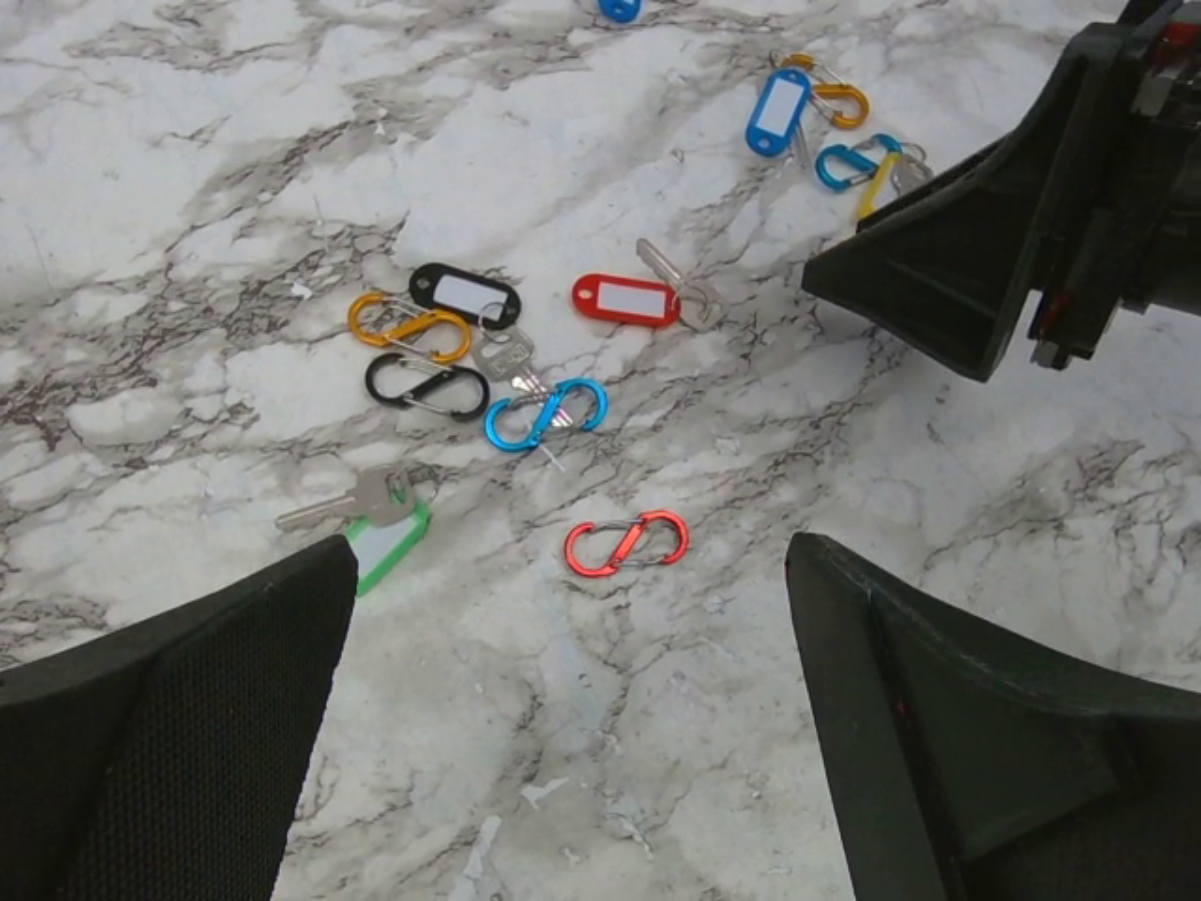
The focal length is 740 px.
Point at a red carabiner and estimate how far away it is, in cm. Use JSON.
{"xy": [635, 526], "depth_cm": 29.9}
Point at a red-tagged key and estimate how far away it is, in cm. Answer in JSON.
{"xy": [614, 299], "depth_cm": 32.7}
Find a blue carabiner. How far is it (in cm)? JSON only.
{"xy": [552, 402], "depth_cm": 30.4}
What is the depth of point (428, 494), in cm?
29.5
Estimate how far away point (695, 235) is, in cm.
34.3
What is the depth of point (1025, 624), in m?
0.321
